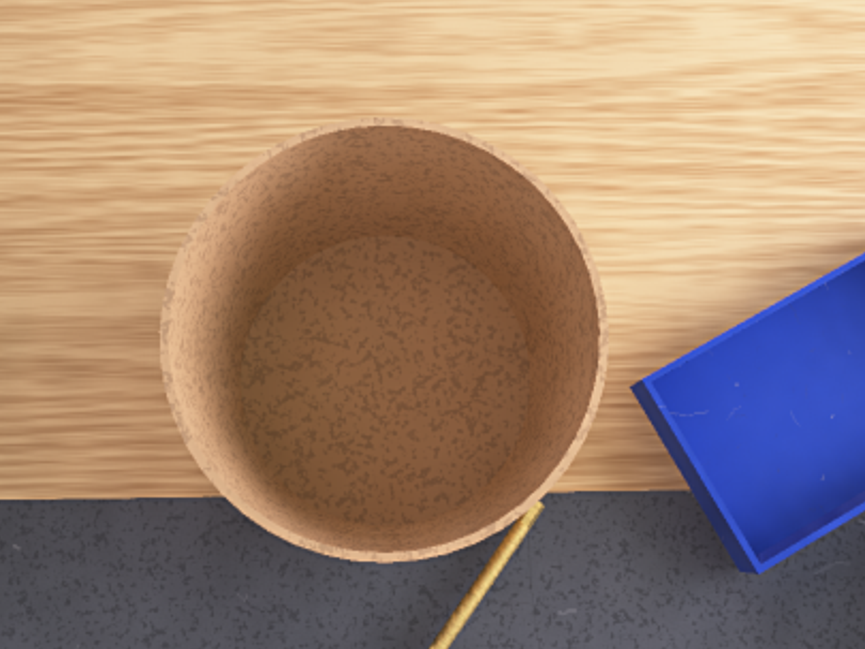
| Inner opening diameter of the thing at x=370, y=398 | 129 mm |
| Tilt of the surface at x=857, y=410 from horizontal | 0 deg |
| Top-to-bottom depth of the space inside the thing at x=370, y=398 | 111 mm |
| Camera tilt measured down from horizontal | 80 deg |
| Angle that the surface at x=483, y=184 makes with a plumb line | 3 deg |
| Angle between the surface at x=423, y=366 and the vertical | 90 deg |
